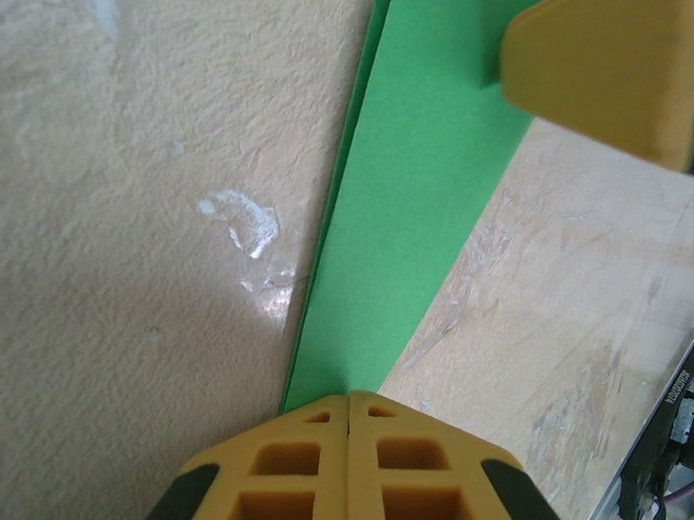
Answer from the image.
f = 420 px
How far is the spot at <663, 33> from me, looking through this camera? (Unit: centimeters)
6.3

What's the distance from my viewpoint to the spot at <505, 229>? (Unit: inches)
5.0

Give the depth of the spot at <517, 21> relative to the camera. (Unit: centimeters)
8.5

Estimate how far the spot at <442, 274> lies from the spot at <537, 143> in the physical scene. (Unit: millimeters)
56

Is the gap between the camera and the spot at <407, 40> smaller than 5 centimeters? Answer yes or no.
no

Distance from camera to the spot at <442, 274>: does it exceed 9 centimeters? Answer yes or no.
yes

